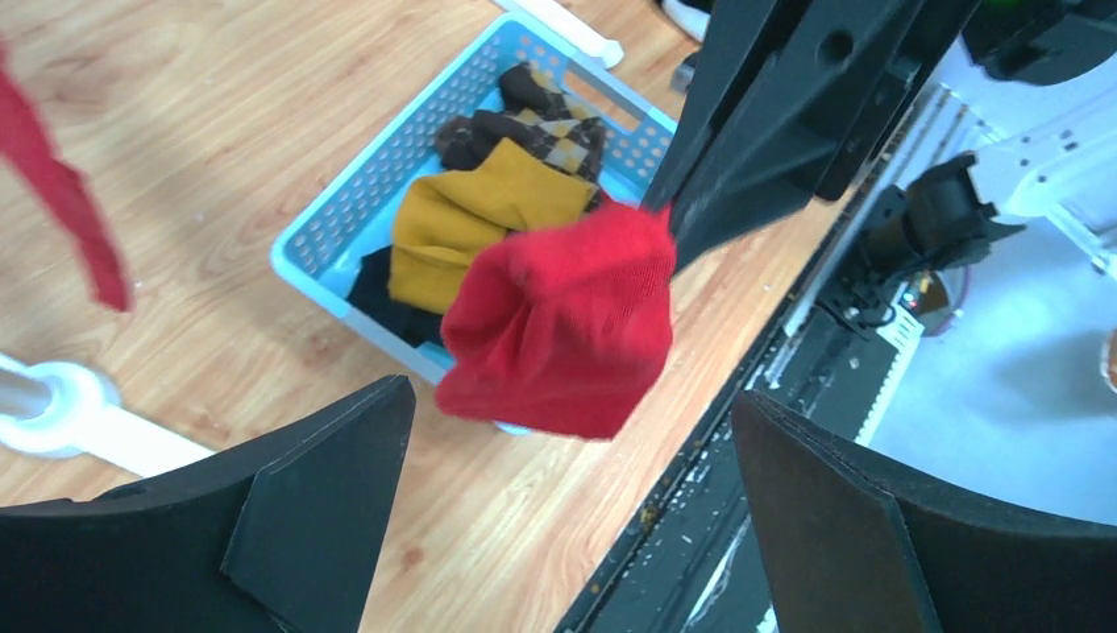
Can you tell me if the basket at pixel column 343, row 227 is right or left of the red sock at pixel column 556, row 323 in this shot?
left
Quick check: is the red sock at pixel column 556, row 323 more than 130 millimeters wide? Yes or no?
no
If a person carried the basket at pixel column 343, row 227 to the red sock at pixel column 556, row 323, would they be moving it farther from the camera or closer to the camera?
closer
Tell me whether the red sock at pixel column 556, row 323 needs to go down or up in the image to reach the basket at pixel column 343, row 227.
up
